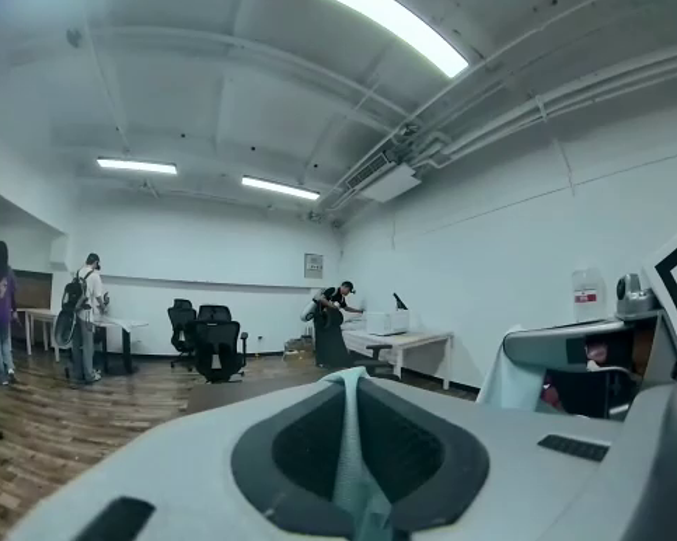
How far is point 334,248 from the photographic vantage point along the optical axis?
193.57 inches

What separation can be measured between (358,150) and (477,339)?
305.3 centimetres

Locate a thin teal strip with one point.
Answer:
(355, 457)

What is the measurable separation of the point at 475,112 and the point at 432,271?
2117mm

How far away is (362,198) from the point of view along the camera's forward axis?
4033 mm

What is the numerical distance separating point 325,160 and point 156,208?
3223 mm

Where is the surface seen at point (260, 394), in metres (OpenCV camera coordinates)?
(-0.327, 0.508, 0.773)

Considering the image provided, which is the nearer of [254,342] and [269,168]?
[269,168]

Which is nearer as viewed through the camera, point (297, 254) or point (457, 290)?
point (457, 290)

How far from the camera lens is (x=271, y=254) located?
13.814 ft

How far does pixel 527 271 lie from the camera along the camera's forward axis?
1663 mm

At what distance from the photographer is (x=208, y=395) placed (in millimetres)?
699

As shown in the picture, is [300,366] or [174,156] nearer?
[174,156]

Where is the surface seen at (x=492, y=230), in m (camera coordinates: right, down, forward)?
(1.725, -0.459, 2.029)

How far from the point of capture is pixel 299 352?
3856mm

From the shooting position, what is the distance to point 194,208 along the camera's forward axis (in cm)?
355.2

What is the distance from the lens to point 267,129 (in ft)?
8.30

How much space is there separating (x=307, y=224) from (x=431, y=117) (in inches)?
125.91
